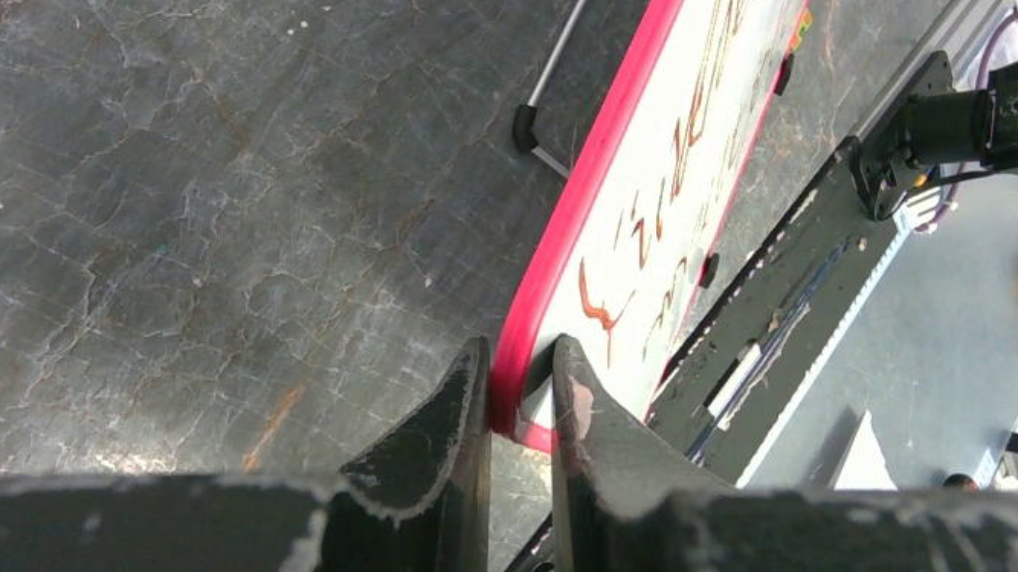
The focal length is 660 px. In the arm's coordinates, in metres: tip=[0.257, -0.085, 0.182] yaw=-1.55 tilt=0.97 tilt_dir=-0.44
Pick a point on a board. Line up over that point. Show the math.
Board: at (597, 267)
Spot straight below the gripper: (305, 294)
Error right in the picture ≈ 0.014 m
Error up in the picture ≈ 0.019 m
Picture right, in the arm's axes = (cos(yaw), sin(yaw)) = (cos(-1.55), sin(-1.55)) = (0.021, -1.000)
Picture up, in the arm's axes = (-sin(yaw), cos(yaw)) = (1.000, 0.021)
Move = error right × picture right + error up × picture up = 0.014 × (0.021, -1.000) + 0.019 × (1.000, 0.021) = (0.019, -0.014) m
Target = tip + move = (0.257, -0.085) + (0.019, -0.014) = (0.276, -0.099) m
Length of the move = √(0.019² + (-0.014)²) = 0.024 m
Already lined up (within 0.02 m)? 0.024 ≥ 0.02, so no
